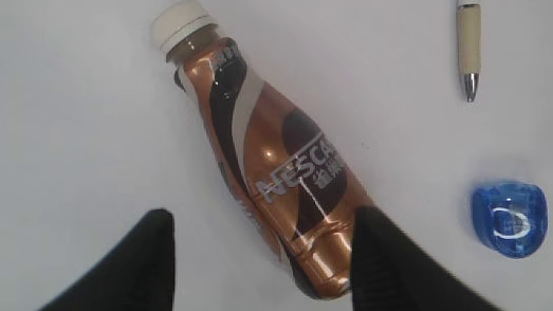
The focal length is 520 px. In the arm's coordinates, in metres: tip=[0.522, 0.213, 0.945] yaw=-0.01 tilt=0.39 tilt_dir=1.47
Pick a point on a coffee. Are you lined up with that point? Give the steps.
Coffee: pixel (268, 184)
Where the gripper would land: (249, 179)
Offset right in the picture ≈ 0.009 m
Offset up in the picture ≈ -0.002 m
Picture right, in the arm's axes = (cos(yaw), sin(yaw)) = (cos(-0.01), sin(-0.01)) = (1.000, -0.010)
Picture up, in the arm's axes = (-sin(yaw), cos(yaw)) = (0.010, 1.000)
Move = offset right * picture right + offset up * picture up = 0.009 * (1.000, -0.010) + (-0.002) * (0.010, 1.000) = (0.009, -0.002) m
Target = tip + move = (0.522, 0.213) + (0.009, -0.002) = (0.531, 0.211) m
Distance to move = sqrt(0.009^2 + (-0.002)^2) = 0.009 m
Lined up (within 0.02 m)? 0.009 < 0.02, so yes
